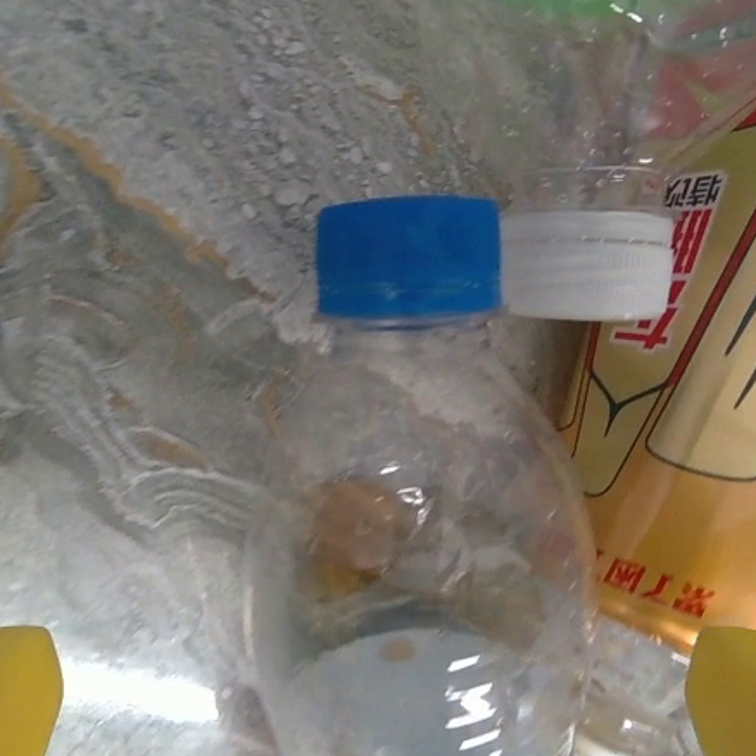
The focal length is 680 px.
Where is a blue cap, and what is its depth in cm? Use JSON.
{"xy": [397, 258], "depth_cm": 9.6}
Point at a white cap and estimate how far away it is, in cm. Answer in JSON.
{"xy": [573, 263], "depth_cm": 11.7}
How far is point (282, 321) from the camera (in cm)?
13.8
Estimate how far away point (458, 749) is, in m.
0.109
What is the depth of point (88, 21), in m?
0.114
